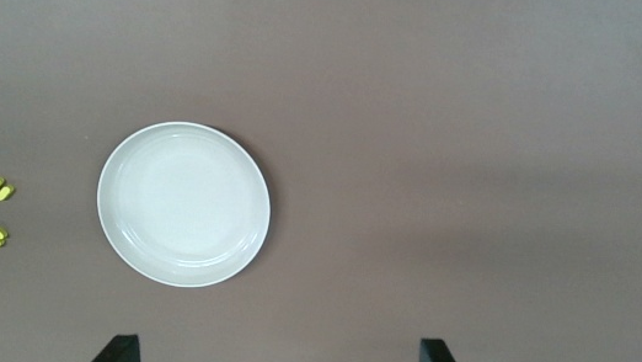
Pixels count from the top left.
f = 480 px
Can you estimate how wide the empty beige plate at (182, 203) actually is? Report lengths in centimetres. 19.9 centimetres
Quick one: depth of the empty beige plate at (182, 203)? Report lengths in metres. 0.566 metres
